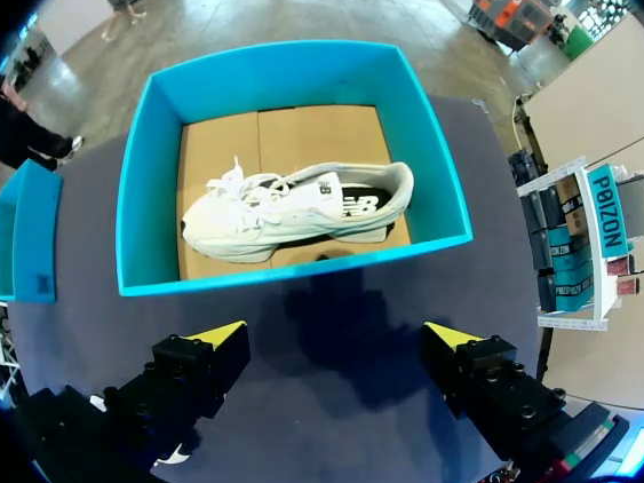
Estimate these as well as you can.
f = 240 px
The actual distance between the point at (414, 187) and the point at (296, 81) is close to 9.5 inches.
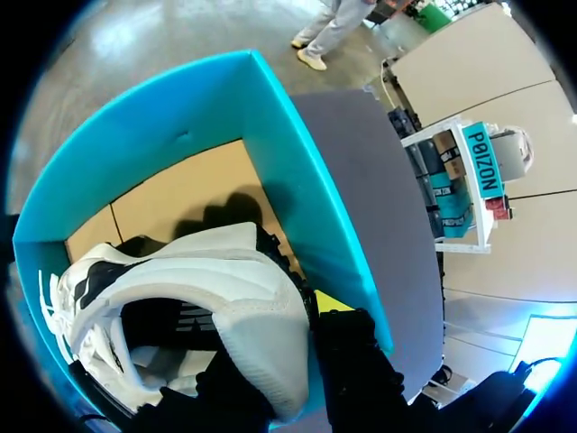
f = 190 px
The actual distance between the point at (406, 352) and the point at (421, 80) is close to 86.2 inches.
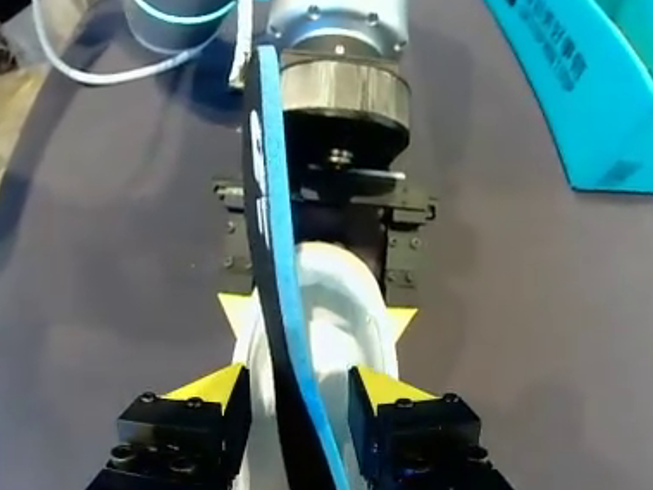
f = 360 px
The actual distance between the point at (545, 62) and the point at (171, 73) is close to 16.2 inches.
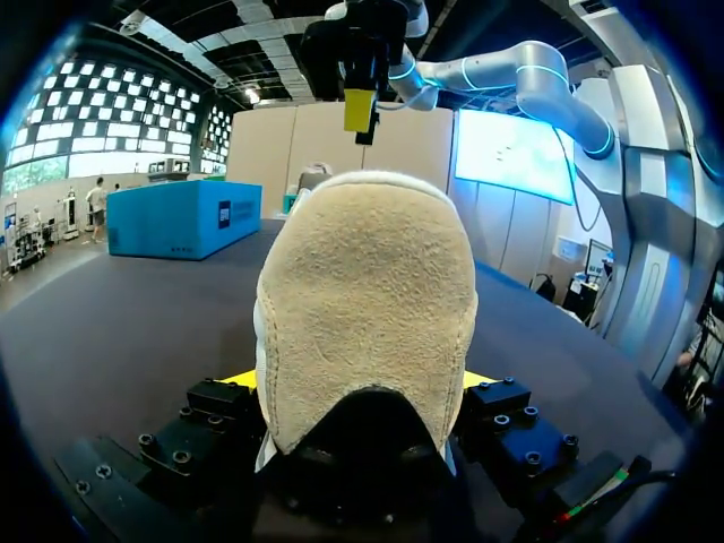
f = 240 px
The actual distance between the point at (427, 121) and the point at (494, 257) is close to 60.8 inches.
